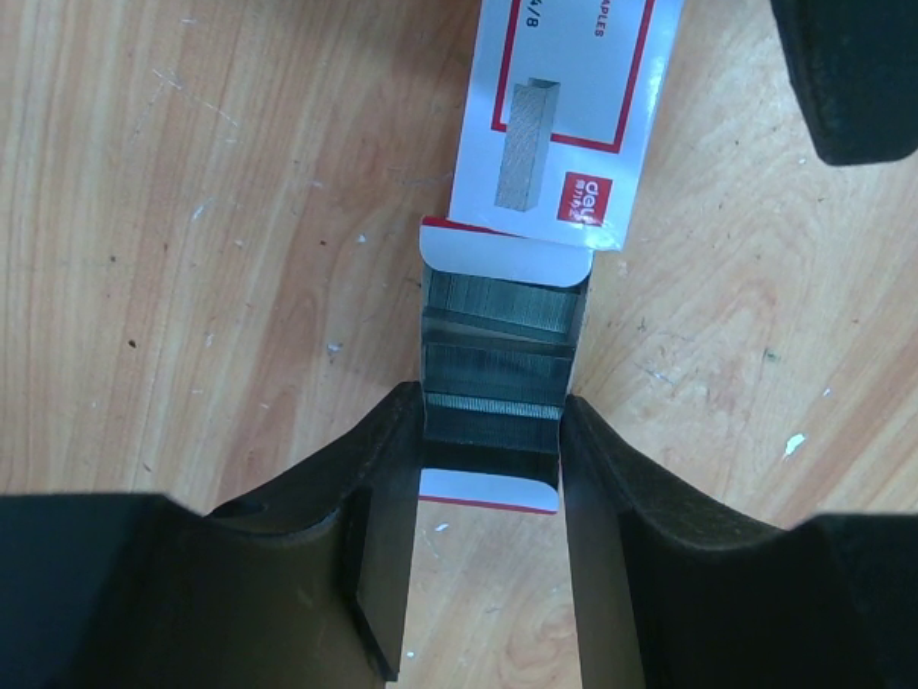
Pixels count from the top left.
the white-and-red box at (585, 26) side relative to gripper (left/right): Right.
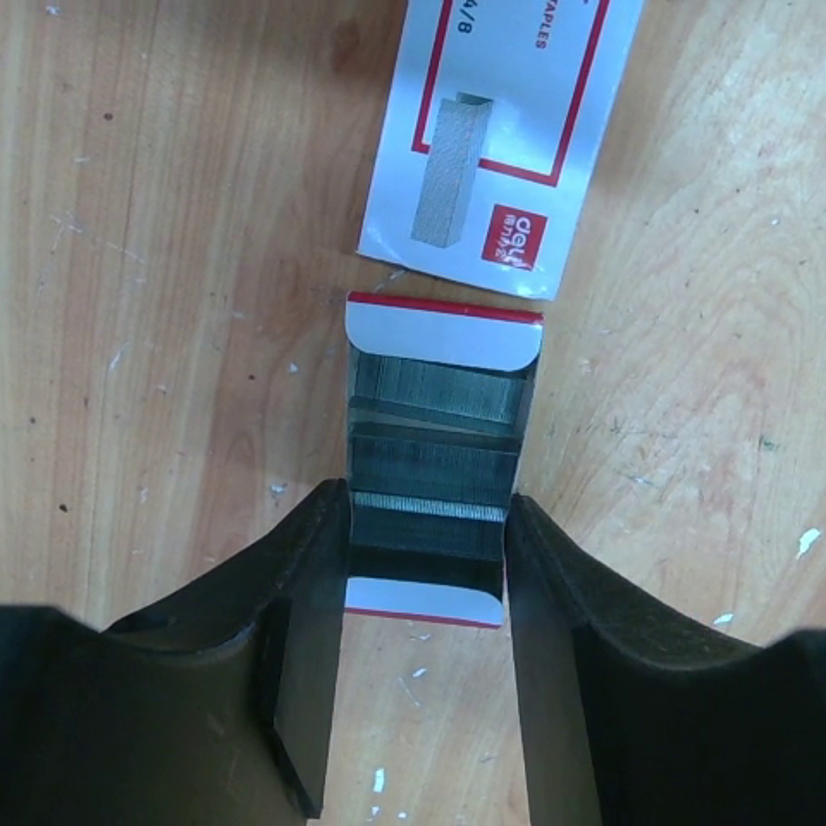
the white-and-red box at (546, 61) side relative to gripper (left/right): Right.
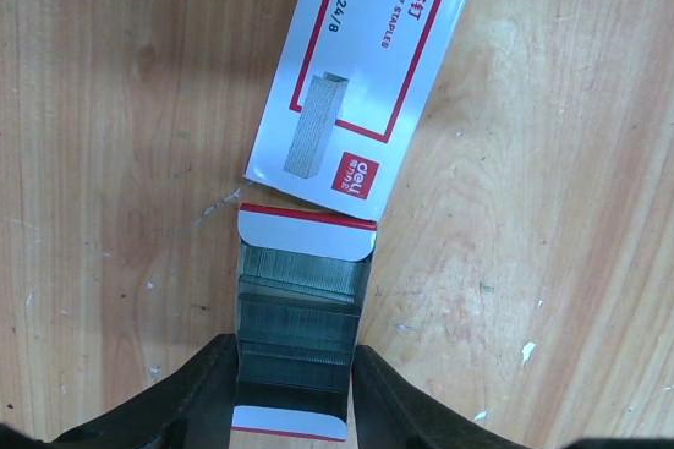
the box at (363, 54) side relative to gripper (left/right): Right.
